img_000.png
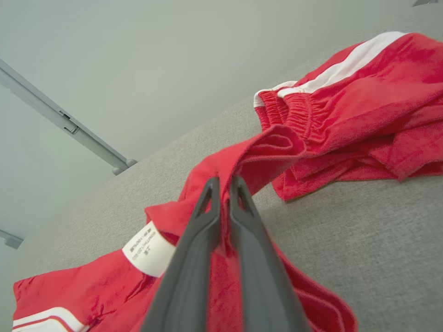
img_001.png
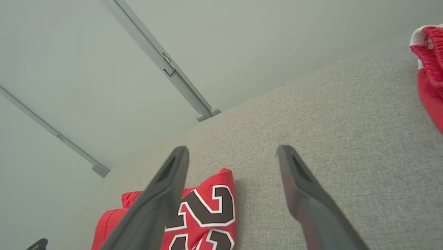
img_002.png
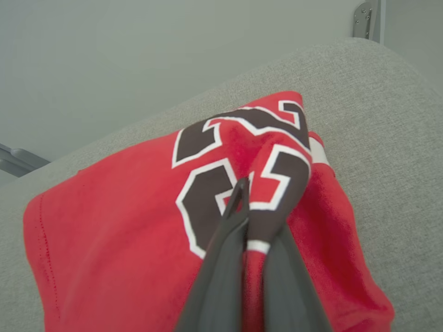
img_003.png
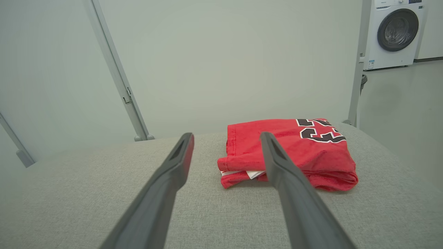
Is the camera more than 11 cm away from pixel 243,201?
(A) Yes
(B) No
(A) Yes
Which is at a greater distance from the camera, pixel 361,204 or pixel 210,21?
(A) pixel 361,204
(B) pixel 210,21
(B) pixel 210,21
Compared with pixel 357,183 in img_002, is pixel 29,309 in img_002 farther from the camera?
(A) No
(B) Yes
(B) Yes
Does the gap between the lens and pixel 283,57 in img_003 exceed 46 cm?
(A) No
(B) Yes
(B) Yes
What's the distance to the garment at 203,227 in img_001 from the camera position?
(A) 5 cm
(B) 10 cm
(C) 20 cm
(C) 20 cm
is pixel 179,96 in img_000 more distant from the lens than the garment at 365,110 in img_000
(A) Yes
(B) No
(A) Yes
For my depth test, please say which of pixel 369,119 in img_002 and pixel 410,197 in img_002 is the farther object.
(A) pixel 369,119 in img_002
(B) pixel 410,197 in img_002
(A) pixel 369,119 in img_002
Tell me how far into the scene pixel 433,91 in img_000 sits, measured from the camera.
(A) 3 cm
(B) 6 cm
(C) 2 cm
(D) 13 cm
(D) 13 cm
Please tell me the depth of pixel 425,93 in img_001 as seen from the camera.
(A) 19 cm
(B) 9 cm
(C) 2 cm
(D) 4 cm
(A) 19 cm
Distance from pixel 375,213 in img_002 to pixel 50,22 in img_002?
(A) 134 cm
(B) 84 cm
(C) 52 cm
(C) 52 cm
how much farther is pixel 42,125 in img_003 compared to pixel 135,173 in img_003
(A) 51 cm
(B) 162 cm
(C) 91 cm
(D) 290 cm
(A) 51 cm
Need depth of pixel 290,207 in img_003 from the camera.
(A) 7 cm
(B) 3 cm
(A) 7 cm
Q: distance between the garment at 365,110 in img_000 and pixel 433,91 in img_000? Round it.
4 cm
